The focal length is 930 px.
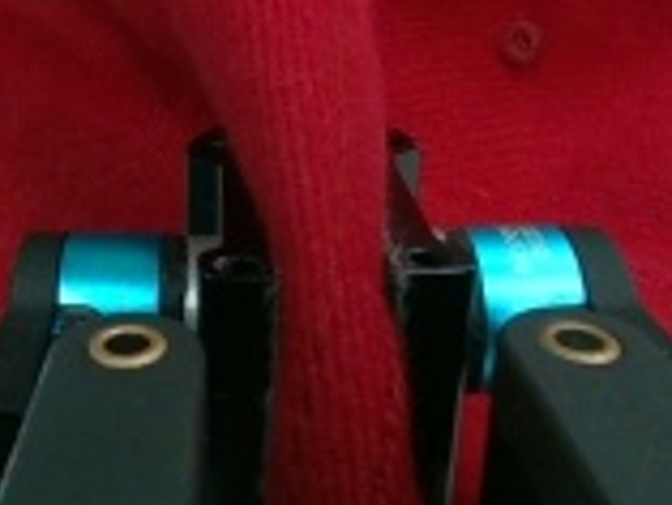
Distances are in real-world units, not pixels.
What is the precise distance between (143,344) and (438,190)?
92 mm

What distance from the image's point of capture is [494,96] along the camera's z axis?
0.539 feet

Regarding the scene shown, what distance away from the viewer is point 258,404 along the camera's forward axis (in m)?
0.085

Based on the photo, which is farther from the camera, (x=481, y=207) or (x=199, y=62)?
(x=481, y=207)

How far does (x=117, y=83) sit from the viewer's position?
139mm

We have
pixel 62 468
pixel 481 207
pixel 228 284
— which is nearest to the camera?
pixel 62 468

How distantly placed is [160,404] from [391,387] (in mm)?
27

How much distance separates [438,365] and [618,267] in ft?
0.061

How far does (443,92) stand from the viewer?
6.46 inches

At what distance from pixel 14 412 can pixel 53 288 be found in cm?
1.5

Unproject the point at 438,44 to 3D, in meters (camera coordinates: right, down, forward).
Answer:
(0.018, -0.037, 0.165)

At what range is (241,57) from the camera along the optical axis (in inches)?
3.60

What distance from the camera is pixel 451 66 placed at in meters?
0.165

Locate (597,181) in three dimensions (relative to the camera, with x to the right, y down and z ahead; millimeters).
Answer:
(40, -12, 154)

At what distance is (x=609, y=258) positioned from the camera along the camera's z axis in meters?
0.090

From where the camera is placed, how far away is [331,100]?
0.091 m

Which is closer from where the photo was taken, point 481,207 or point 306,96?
point 306,96

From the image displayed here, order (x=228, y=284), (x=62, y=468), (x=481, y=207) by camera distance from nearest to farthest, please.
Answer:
(x=62, y=468), (x=228, y=284), (x=481, y=207)

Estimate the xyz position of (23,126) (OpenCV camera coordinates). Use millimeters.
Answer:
(-51, -20, 146)

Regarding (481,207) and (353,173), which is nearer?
(353,173)

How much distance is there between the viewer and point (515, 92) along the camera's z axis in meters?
0.165

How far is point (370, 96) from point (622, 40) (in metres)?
0.088

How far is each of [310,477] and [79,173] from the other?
71 mm
